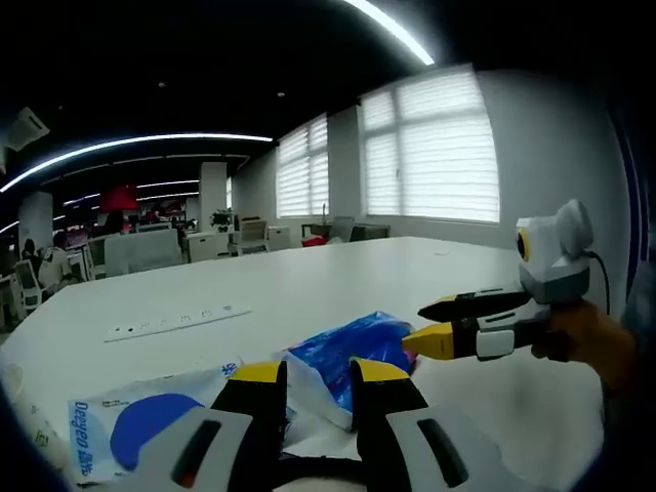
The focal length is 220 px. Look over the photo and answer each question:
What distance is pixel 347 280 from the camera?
0.579 metres

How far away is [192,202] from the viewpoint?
499.8 cm

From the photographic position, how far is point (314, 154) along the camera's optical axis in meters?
3.281

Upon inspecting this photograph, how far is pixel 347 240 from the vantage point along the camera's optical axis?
2236 millimetres

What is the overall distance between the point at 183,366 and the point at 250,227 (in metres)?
2.885

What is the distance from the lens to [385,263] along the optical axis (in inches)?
29.63

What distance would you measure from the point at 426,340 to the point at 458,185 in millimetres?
2100

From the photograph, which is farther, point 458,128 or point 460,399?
point 458,128

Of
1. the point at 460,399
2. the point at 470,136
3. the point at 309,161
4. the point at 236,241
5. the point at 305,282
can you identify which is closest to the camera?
the point at 460,399

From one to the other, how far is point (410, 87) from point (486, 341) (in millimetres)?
2812

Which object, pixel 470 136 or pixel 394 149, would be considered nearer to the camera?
pixel 470 136

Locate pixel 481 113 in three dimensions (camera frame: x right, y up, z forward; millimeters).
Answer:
(1483, 1398, 1285)

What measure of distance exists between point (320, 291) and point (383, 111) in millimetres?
2663

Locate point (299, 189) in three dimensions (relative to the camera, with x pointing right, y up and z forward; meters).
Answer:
(-0.449, 1.256, 3.670)

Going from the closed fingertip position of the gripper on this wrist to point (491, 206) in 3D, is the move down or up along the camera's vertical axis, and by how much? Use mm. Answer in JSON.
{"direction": "up", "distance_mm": 531}

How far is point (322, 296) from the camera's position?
0.463 meters

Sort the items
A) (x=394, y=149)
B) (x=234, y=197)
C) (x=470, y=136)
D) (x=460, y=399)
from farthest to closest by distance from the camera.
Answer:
(x=234, y=197), (x=394, y=149), (x=470, y=136), (x=460, y=399)

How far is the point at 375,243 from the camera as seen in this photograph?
1310 millimetres

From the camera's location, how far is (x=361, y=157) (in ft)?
8.348

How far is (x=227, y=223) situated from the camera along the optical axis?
3141 millimetres

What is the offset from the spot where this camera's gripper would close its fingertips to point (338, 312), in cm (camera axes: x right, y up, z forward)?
(2.7, -4.3, 25.9)

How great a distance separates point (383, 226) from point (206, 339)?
2360 millimetres

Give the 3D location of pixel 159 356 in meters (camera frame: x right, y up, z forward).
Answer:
(-0.230, -0.133, 0.213)

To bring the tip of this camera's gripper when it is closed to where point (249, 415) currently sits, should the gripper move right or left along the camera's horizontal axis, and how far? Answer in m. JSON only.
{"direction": "left", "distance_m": 0.023}

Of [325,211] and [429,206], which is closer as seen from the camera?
[429,206]

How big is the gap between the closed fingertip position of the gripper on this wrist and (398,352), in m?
0.125

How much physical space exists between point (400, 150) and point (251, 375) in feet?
8.463
